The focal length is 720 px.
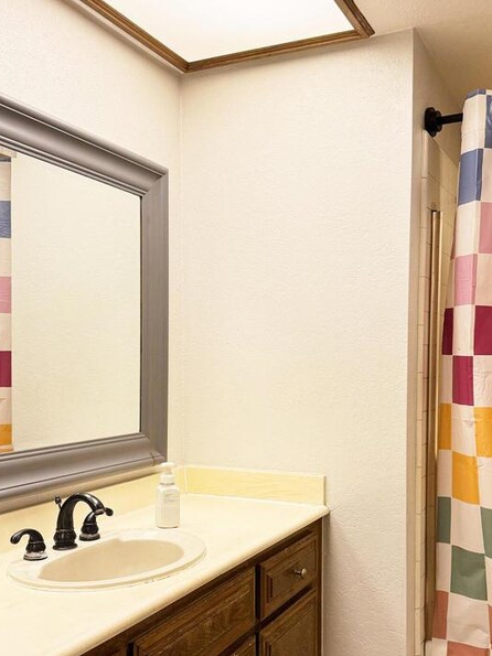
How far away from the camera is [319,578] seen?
232 cm

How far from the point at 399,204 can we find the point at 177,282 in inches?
32.1

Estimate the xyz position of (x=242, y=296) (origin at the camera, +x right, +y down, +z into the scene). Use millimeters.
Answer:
(-12, -109, 2519)

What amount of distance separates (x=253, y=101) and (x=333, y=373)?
38.1 inches

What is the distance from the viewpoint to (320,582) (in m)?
2.33

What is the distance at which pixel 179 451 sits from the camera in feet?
8.45

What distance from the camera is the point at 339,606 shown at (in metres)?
2.34

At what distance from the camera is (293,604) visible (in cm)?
213

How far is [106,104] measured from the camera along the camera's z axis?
223 cm

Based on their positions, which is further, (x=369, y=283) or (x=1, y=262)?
(x=369, y=283)

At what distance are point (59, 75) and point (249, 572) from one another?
4.73ft

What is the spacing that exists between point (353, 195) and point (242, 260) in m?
0.44

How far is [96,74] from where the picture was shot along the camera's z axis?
220 centimetres

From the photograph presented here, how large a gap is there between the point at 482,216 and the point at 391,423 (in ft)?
2.40

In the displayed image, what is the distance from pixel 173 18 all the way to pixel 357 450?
145 cm

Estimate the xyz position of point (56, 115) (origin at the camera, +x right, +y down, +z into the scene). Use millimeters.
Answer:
(-514, -577, 2037)

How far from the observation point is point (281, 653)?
2029 millimetres

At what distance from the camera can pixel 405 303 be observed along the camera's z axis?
2272 mm

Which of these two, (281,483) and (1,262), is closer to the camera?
(1,262)

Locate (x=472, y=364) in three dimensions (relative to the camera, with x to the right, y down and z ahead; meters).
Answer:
(0.74, 0.12, 2.32)
